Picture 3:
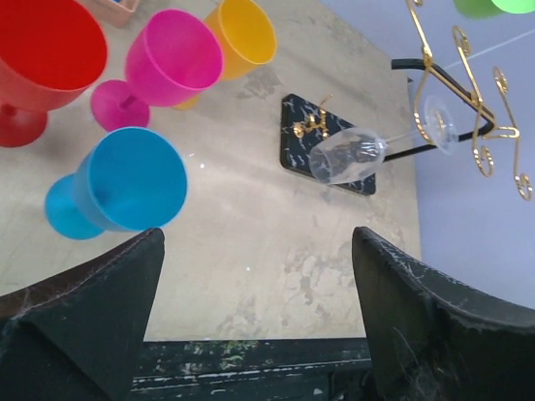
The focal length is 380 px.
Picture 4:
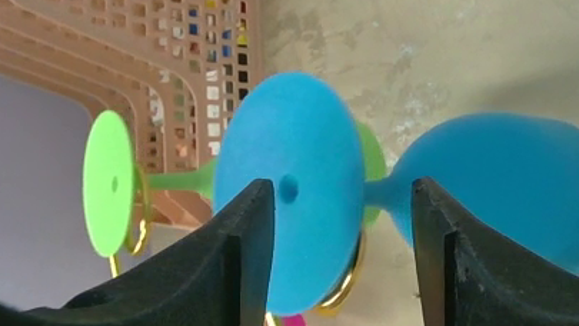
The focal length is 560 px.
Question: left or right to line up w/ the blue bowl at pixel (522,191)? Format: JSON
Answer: {"value": "right"}

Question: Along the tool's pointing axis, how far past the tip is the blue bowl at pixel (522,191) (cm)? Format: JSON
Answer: {"value_cm": 4}

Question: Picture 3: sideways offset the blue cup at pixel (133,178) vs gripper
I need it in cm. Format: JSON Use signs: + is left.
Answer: {"left_cm": 13}

